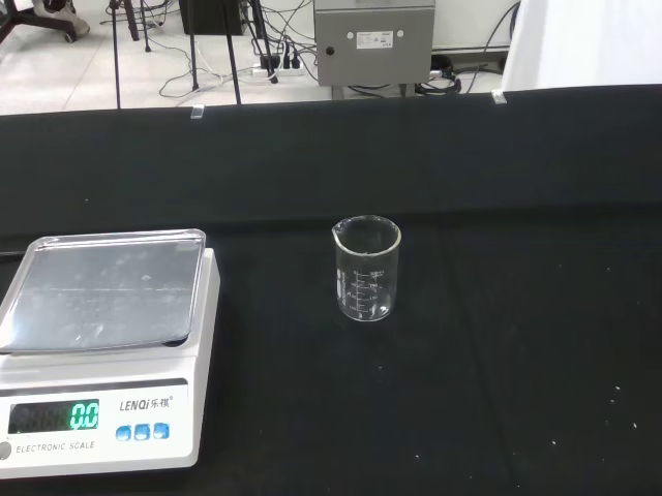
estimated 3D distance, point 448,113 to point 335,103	18.4 centimetres
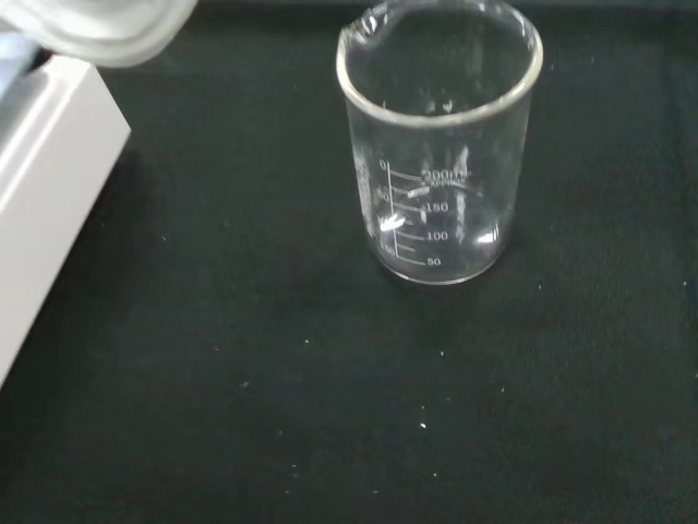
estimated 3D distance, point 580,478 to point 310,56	25.9 centimetres
